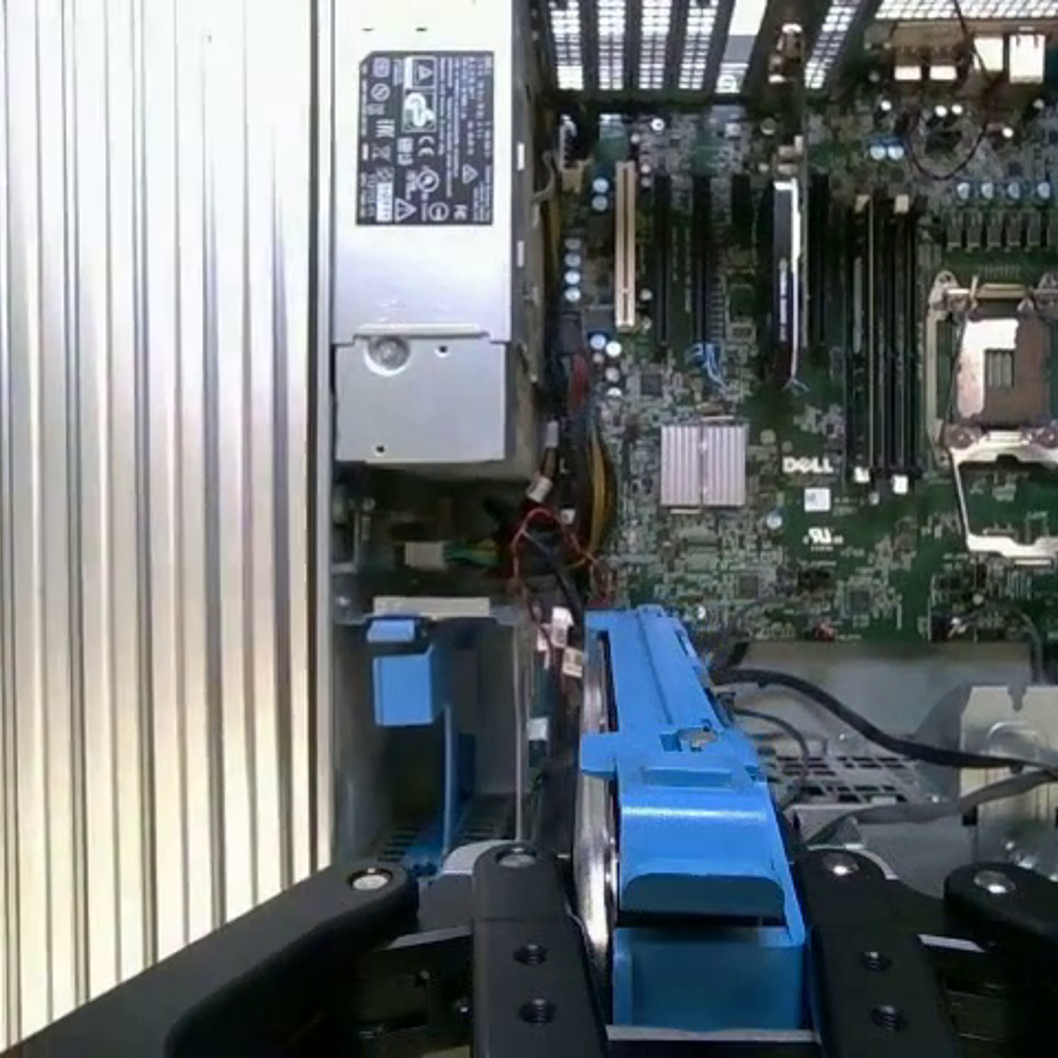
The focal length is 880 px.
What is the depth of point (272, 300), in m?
0.492
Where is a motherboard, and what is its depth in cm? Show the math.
Location: (878, 351)
Opposite edges: (866, 95), (866, 638)
Size in pixels = 638 - 95 = 543 px
Physical size: about 28.9 cm
Depth = focal length * physical size / size in pixels = 880 * 28.9 / 543 = 46.8 cm
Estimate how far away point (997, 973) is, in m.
0.092
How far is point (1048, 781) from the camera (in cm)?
35.9
